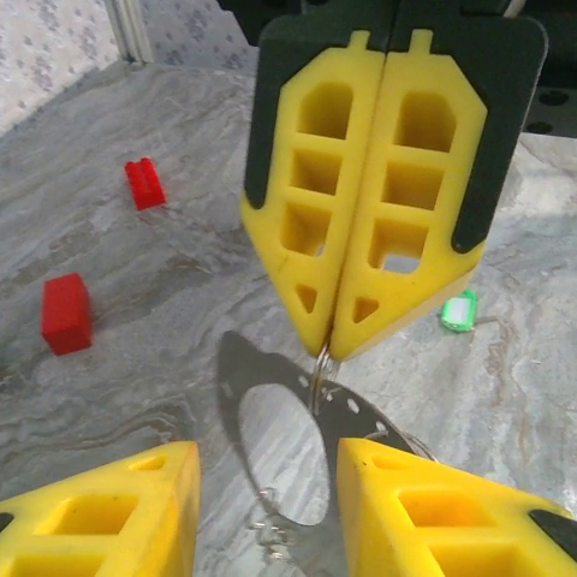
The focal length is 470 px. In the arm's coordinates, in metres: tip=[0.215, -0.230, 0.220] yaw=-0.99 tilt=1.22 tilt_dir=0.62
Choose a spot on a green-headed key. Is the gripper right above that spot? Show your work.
Green-headed key: pixel (458, 311)
Going straight down, the gripper lands: below the image
Offset right in the image: about 0.127 m
Offset up in the image: about 0.201 m
Image right, in the arm's axes = (cos(yaw), sin(yaw)) = (cos(-0.99), sin(-0.99)) = (0.549, -0.836)
Image up, in the arm's axes = (-sin(yaw), cos(yaw)) = (0.836, 0.549)
Move = offset right * image right + offset up * image up = 0.127 * (0.549, -0.836) + 0.201 * (0.836, 0.549) = (0.238, 0.004) m
Goal = tip + move = (0.215, -0.230) + (0.238, 0.004) = (0.453, -0.226) m
Distance to move = sqrt(0.238^2 + 0.004^2) = 0.238 m
Lined up (within 0.02 m)? 0.238 >= 0.02, so no
